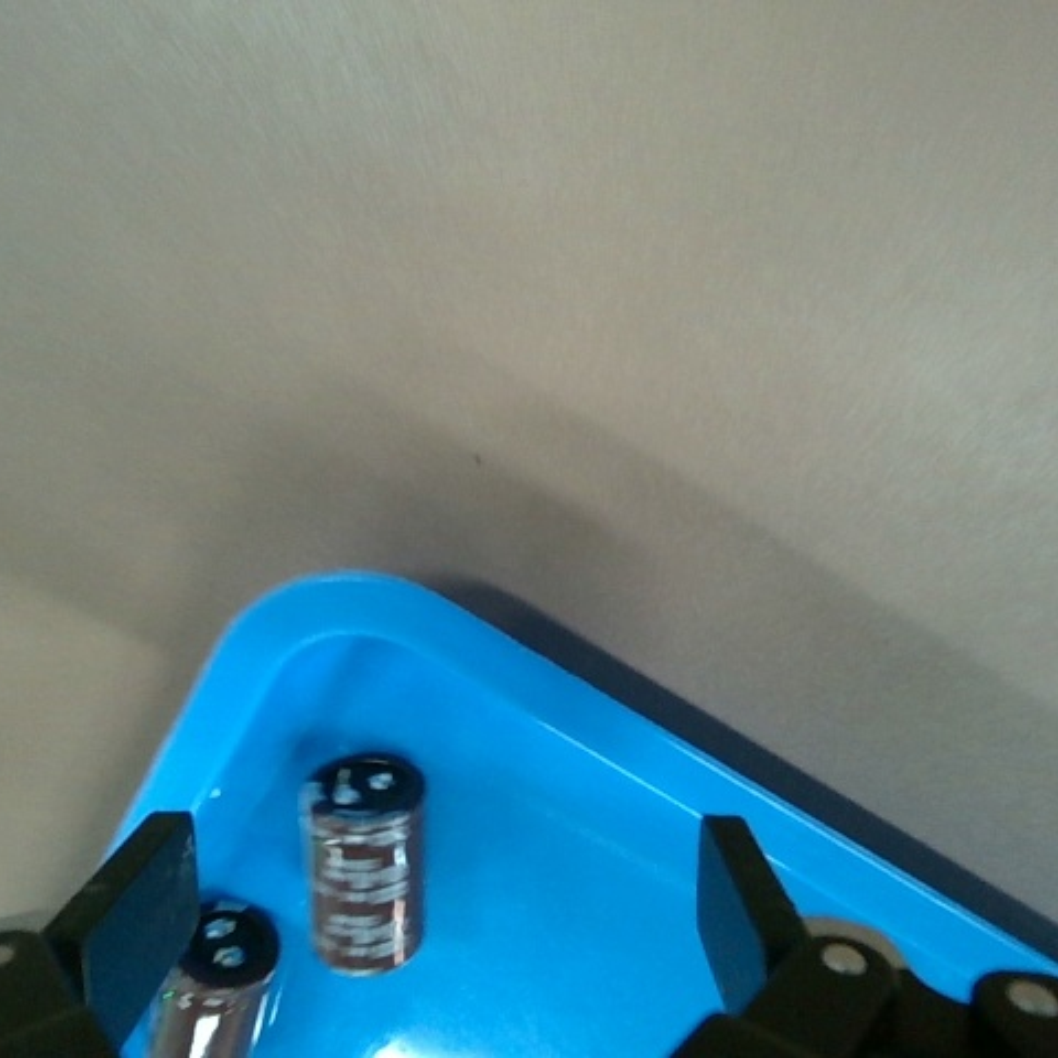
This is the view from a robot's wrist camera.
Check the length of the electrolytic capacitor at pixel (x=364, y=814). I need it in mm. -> roughly 50 millimetres
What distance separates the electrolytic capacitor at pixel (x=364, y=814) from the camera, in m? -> roughly 0.192 metres
